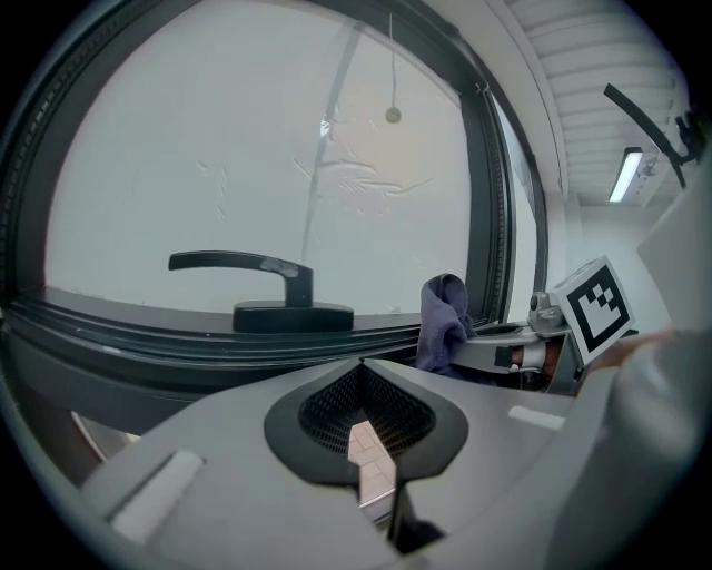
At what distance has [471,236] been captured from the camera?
37.4cm

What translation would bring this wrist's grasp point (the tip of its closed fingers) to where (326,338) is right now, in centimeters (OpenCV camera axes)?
(-3.7, -0.2, 3.6)

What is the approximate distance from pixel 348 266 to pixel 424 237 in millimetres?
161

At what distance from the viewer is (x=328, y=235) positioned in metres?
0.202

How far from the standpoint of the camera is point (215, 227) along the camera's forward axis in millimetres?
139

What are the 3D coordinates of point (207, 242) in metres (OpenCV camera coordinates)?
(-0.155, -0.041, 0.136)

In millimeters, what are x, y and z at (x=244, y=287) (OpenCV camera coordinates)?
(-123, 6, 161)

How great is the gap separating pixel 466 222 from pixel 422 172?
0.613ft

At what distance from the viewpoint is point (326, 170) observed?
190mm

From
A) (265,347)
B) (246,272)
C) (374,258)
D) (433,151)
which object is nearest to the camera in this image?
(265,347)

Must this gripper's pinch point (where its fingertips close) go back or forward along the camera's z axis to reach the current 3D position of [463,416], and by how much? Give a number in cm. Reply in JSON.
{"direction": "back", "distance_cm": 6.5}

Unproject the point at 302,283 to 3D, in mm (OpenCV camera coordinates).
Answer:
(-50, 1, 144)

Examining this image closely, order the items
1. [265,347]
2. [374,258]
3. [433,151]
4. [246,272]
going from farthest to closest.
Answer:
[433,151], [374,258], [246,272], [265,347]

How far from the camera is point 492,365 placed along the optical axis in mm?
120

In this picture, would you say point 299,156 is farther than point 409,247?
No

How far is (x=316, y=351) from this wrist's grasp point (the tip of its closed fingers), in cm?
5.1

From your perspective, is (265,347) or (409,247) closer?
(265,347)

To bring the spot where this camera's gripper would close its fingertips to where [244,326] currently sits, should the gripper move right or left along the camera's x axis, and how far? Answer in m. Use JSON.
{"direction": "left", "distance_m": 0.103}

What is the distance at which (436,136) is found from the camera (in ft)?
0.959

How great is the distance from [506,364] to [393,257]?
0.198 m

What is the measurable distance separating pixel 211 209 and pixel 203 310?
4.18 inches

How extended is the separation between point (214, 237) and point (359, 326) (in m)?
0.184

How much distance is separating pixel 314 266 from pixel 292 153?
0.143 m

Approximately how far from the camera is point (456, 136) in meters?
0.336

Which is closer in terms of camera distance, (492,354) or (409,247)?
(492,354)

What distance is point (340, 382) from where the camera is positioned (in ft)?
0.269

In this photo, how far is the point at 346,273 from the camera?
0.220 m
